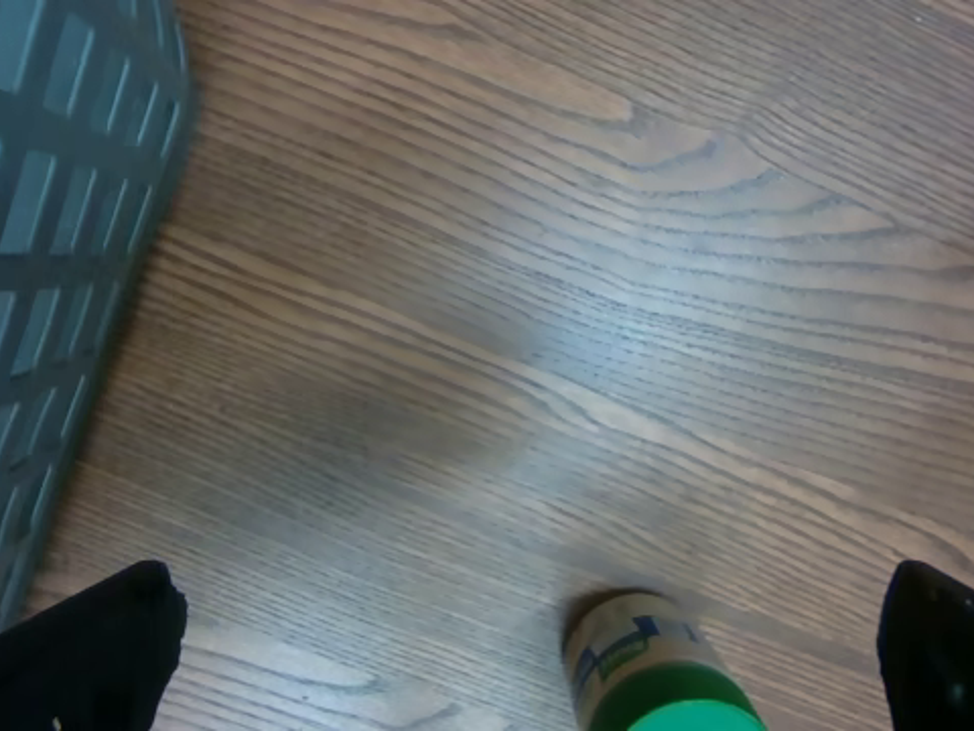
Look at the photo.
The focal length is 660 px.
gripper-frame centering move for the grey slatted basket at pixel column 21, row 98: 0.11 metres to the left, 0.06 metres up
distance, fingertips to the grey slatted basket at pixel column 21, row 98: 0.15 metres
